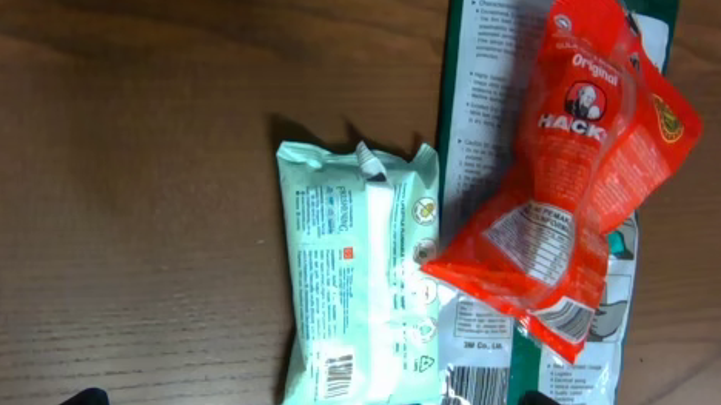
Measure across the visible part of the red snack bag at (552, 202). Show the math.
Real span ≈ 14.5 cm
Opposite edges: (494, 308), (640, 44)
Span in pixels = sqrt((640 - 494)^2 + (308 - 44)^2) = 302 px
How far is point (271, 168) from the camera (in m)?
0.24
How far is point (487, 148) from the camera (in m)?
0.25
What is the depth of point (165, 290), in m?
0.23
